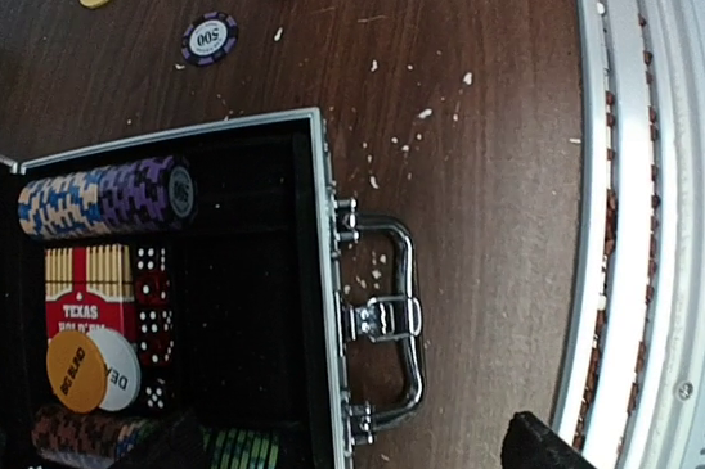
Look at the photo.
Tell me which way, left or right, the TCP should go for the orange Big Blind button at column 75, row 364. Answer: left
After a 18 centimeters push forward along its pointing axis, is the end effector still shy of the orange Big Blind button at column 75, row 364? True or false? Answer: False.
